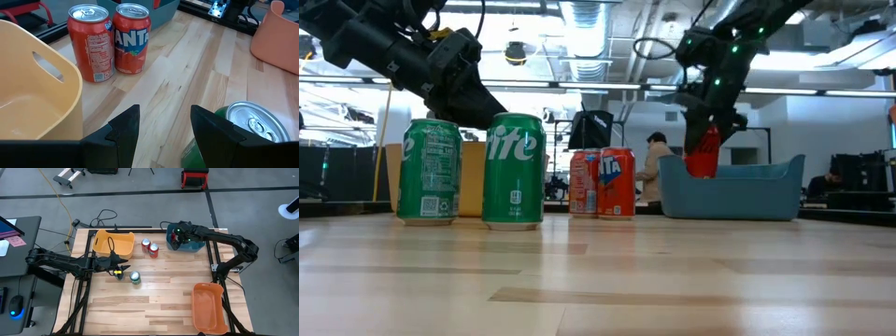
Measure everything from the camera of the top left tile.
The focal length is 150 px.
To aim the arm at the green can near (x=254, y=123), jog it 8 cm right and 2 cm down.
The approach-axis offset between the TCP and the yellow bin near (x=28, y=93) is 13 cm.
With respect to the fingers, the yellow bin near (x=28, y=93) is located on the left.
